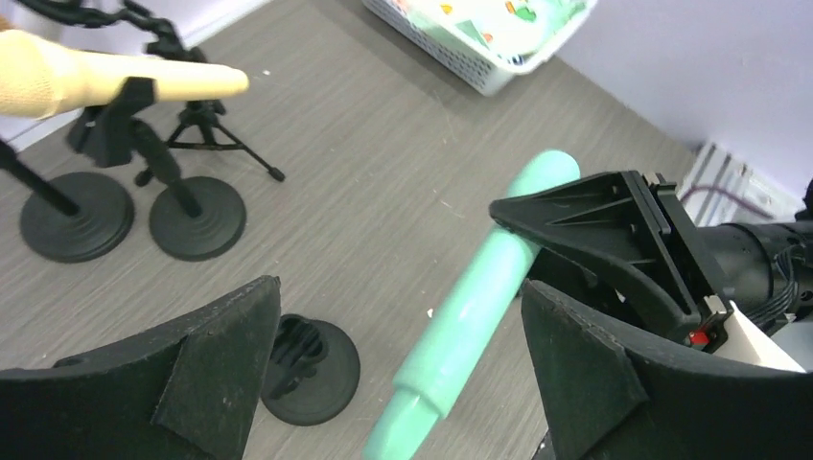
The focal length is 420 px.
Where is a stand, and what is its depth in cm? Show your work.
Position in the image: (77, 215)
Endpoints: (42, 255), (69, 174)
Span in the image = √((69 - 42)² + (255 - 174)²) = 85 px
True span ≈ 9.8 cm
Distance from the camera = focal length · true span / span in the image = 420 · 9.8 / 85 = 48.4 cm
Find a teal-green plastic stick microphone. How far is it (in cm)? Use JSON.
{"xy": [438, 364], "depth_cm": 19.8}
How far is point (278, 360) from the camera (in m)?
0.292
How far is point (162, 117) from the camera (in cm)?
55.0
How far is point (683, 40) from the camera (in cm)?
61.8
